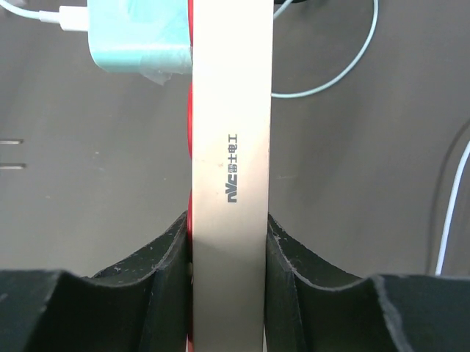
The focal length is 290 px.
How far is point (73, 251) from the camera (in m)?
0.330
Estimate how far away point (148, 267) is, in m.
0.079
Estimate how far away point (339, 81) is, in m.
0.239
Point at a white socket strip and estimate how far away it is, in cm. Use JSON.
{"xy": [232, 51], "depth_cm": 10.0}
